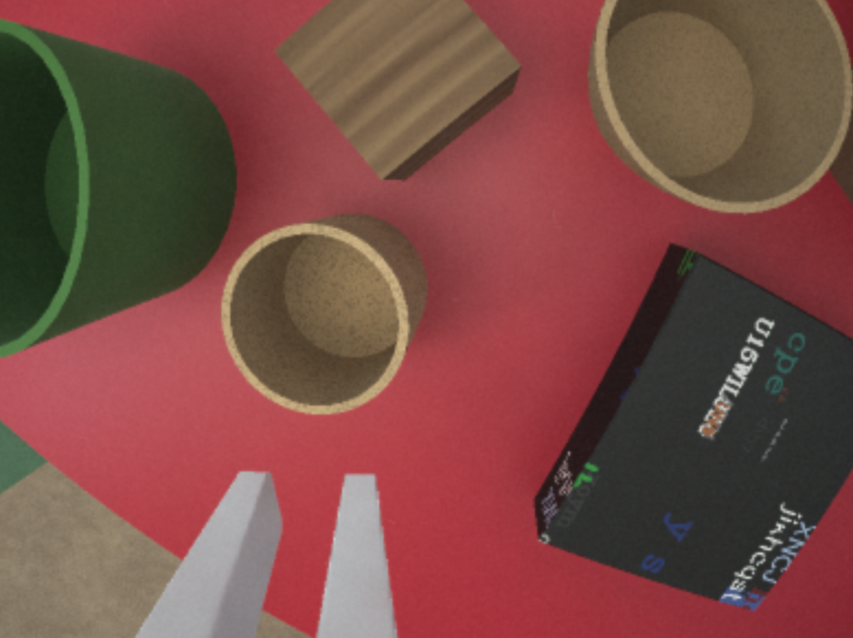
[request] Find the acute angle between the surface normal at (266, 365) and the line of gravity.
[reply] 90°.
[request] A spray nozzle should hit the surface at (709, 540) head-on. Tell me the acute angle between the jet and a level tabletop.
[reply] 90°.
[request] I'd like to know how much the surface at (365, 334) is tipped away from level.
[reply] 0°.
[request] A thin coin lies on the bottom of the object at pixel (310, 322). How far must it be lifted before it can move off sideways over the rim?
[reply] 4.4 cm.
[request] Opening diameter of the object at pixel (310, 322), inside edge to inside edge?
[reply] 4.5 cm.
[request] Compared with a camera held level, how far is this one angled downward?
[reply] 76°.
